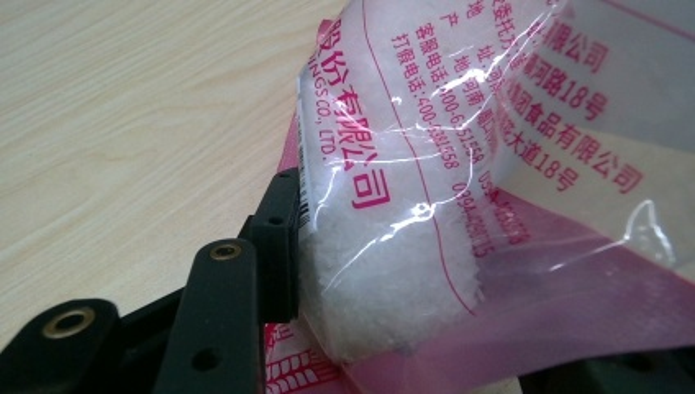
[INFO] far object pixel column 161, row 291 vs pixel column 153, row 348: Pixel column 161, row 291.
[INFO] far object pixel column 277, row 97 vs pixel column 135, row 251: Pixel column 277, row 97.
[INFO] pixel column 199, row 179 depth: 15 cm.
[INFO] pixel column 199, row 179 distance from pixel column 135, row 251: 4 cm.
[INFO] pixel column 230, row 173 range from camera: 15 cm.
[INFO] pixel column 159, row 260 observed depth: 13 cm.
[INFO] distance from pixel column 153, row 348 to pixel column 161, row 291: 7 cm.
